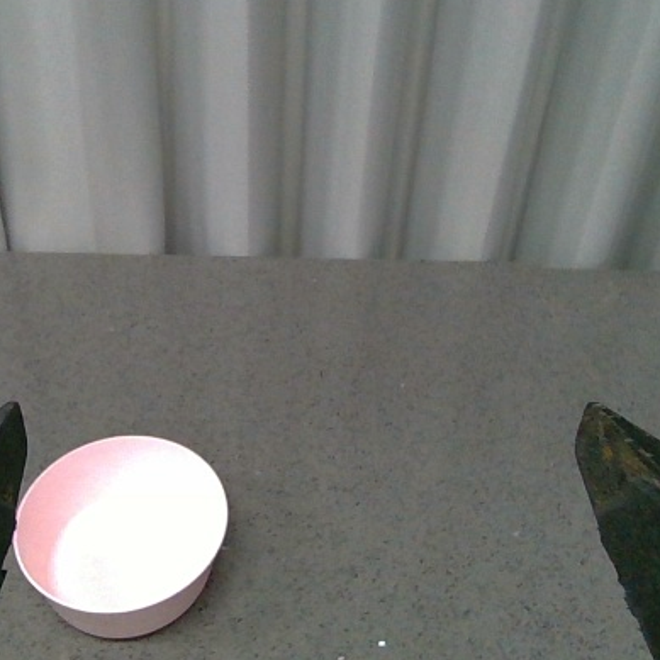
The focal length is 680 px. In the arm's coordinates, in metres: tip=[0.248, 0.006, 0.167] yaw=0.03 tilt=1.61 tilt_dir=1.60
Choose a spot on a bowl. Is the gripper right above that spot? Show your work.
Bowl: at (121, 533)
Where the gripper would land: below the image
Gap right in the image ≈ -0.084 m
Gap up in the image ≈ 0.224 m
Image right, in the arm's axes = (cos(yaw), sin(yaw)) = (cos(0.03), sin(0.03)) = (1.000, 0.030)
Image up, in the arm's axes = (-sin(yaw), cos(yaw)) = (-0.030, 1.000)
Move = gap right × image right + gap up × image up = -0.084 × (1.000, 0.030) + 0.224 × (-0.030, 1.000) = (-0.091, 0.221) m
New position = tip + move = (0.248, 0.006) + (-0.091, 0.221) = (0.157, 0.227) m
Distance to move = √((-0.091)² + 0.221²) = 0.239 m
Lined up (within 0.02 m)? 0.239 ≥ 0.02, so no
